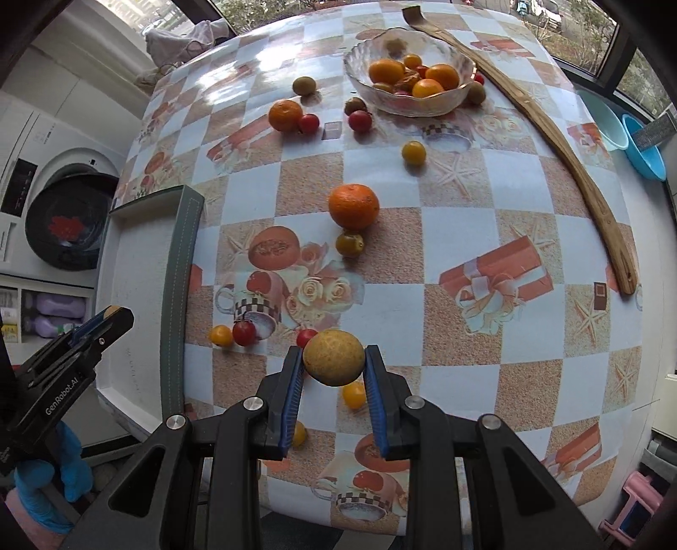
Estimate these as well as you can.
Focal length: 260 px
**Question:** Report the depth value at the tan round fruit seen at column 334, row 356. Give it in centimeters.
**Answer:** 10.4 cm.

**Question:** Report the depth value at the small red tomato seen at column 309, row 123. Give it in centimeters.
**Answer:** 21.9 cm.

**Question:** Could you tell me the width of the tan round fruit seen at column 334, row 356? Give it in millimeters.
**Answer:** 26 mm.

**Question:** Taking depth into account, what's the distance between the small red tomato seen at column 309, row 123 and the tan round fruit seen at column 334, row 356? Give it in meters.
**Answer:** 0.225 m.

